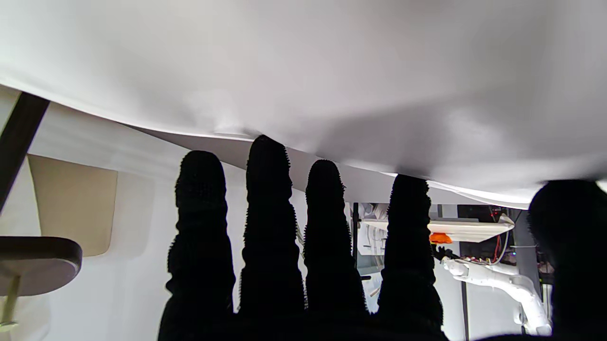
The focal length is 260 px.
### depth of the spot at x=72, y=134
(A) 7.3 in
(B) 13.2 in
B

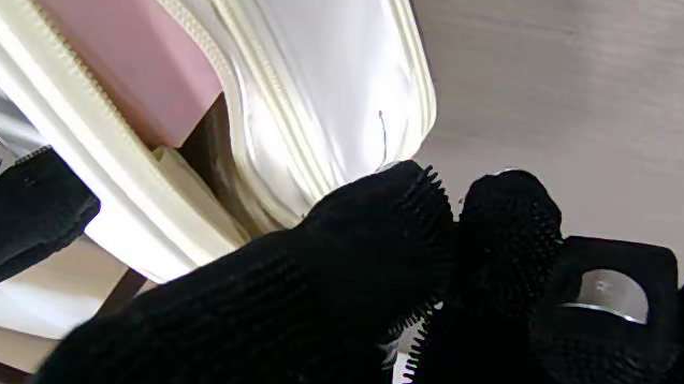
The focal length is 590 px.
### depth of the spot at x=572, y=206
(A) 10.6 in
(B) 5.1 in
A

